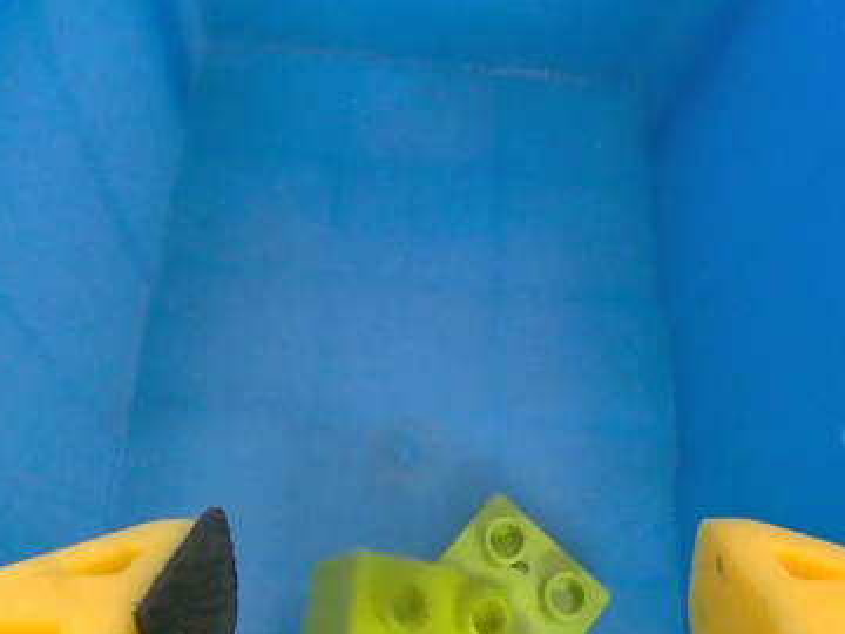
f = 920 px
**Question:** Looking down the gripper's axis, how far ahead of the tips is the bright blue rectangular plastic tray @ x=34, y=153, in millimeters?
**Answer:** I'd say 65 millimeters.

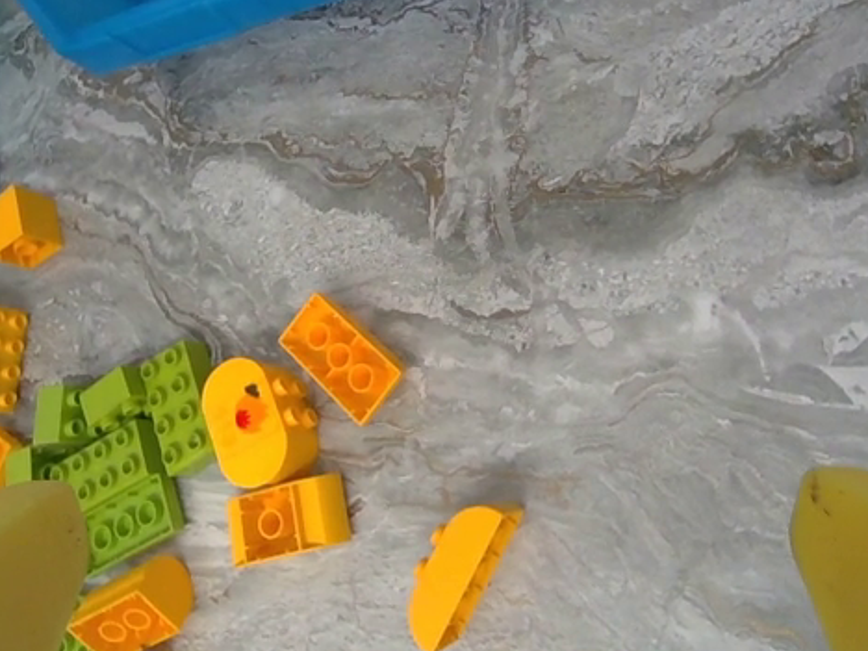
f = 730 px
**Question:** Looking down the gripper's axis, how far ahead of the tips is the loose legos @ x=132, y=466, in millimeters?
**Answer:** I'd say 219 millimeters.

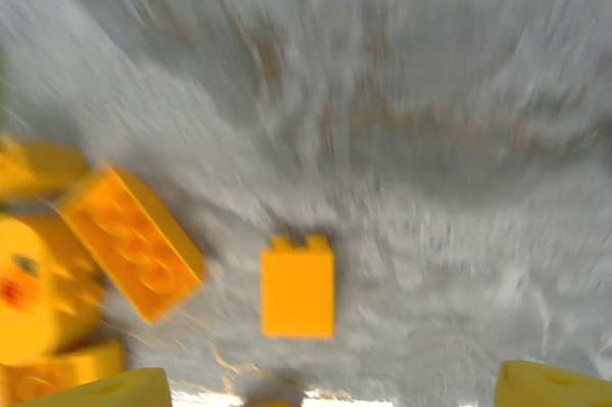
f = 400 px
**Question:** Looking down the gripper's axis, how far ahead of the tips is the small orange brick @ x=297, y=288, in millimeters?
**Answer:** I'd say 76 millimeters.

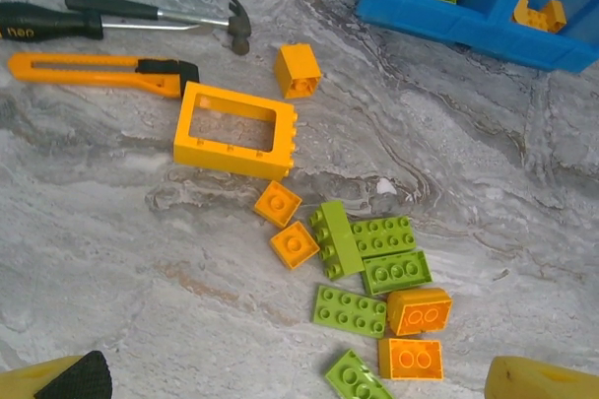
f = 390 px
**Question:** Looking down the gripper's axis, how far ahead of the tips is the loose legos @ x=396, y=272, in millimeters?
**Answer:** I'd say 234 millimeters.

